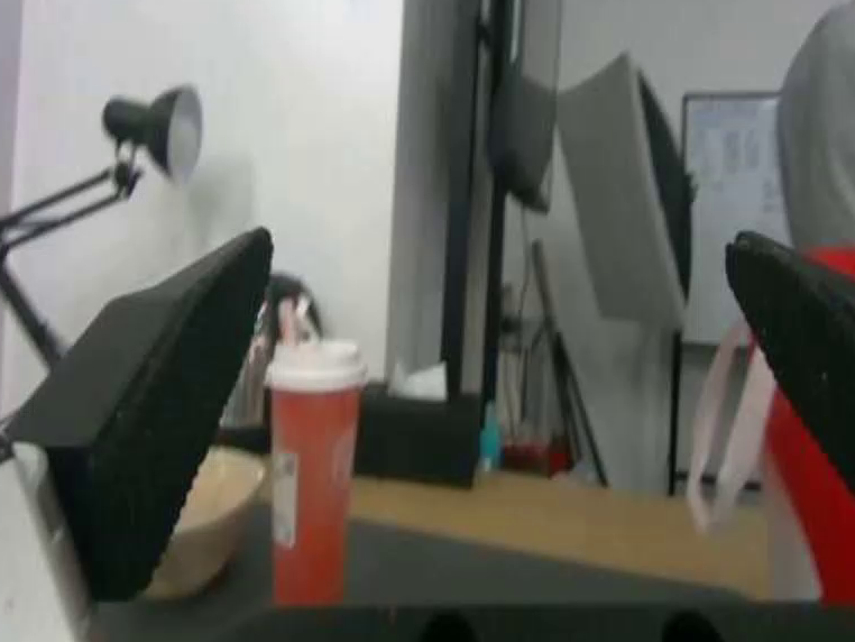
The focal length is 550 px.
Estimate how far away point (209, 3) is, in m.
1.062
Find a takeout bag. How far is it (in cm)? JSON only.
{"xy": [824, 503], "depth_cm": 36.4}
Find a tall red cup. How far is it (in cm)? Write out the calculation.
Location: (312, 473)
Opposite edges: (272, 473), (351, 473)
Apparent span = 351 - 272 = 79 px
Physical span: about 6.7 cm
Distance = focal length * physical span / apparent span = 550 * 6.7 / 79 = 46.6 cm
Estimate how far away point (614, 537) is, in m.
0.718
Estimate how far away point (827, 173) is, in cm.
103.2
